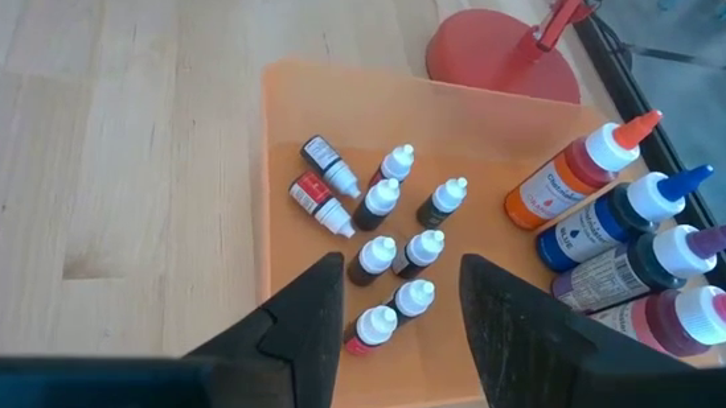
Point [521, 371] sits 7 centimetres from the camera.
Point [448, 198] sits 27 centimetres from the camera.
Point [475, 159] sits 35 centimetres from the camera.
